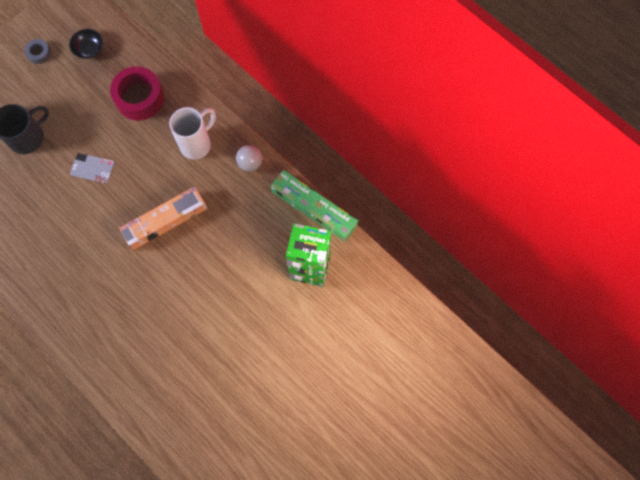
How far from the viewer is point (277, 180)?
1565 mm

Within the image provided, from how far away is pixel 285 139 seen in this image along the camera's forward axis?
7.630 feet

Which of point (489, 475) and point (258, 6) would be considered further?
point (258, 6)

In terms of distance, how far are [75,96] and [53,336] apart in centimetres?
54.9

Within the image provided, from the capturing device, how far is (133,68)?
64.31 inches

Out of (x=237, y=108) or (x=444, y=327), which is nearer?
(x=444, y=327)

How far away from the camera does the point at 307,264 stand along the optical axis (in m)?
1.384

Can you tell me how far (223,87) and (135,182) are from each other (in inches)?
33.97

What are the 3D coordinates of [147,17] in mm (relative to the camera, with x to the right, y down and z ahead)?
(-579, -747, 2458)

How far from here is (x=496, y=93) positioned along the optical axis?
137.2cm

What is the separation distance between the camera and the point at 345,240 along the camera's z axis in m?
1.549

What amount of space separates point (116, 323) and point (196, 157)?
396 millimetres

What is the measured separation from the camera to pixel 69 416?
2.080 metres

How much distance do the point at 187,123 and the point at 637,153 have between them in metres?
0.907

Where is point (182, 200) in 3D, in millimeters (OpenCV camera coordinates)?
(-292, -84, 1554)

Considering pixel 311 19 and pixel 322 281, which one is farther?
pixel 311 19

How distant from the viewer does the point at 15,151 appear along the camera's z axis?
1.617 metres
